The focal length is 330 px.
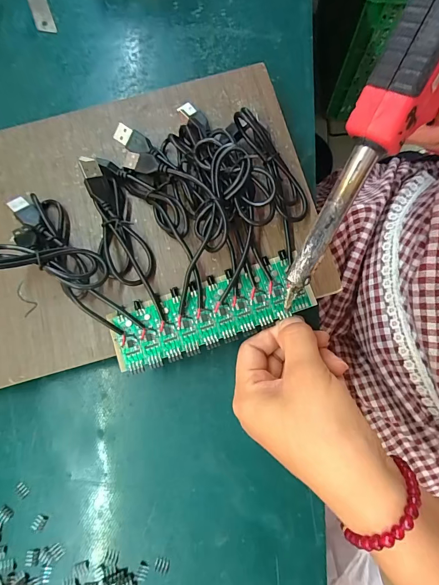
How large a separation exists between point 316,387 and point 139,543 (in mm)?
176

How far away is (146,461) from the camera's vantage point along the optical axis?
0.245 meters

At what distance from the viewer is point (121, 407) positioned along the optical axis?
0.256 metres

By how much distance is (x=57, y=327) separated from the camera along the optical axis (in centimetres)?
24.3

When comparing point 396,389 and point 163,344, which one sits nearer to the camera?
point 163,344

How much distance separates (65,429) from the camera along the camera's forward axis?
25.7 centimetres

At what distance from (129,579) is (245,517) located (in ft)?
0.293

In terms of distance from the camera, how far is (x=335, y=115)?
1092 millimetres

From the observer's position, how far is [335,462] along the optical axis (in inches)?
6.23

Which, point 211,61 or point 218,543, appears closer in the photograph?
point 218,543

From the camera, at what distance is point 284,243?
0.798ft

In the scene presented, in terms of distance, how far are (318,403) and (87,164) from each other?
221 mm

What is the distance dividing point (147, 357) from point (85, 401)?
7.3cm

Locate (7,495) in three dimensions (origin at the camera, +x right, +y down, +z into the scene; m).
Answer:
(-0.154, 0.150, 0.248)

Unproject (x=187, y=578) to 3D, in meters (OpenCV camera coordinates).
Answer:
(-0.021, 0.197, 0.224)

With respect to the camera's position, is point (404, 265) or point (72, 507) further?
point (404, 265)

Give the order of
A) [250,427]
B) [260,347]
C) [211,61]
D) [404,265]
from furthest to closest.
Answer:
[211,61] > [404,265] > [260,347] > [250,427]

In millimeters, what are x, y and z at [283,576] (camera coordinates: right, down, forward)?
(44, 194, 218)

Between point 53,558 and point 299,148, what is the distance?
36.9 cm

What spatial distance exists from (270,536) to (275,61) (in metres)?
0.399

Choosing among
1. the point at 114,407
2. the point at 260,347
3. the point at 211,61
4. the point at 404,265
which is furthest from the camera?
the point at 211,61

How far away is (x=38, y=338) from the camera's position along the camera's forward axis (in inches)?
9.52

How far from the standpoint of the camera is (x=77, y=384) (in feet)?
0.866
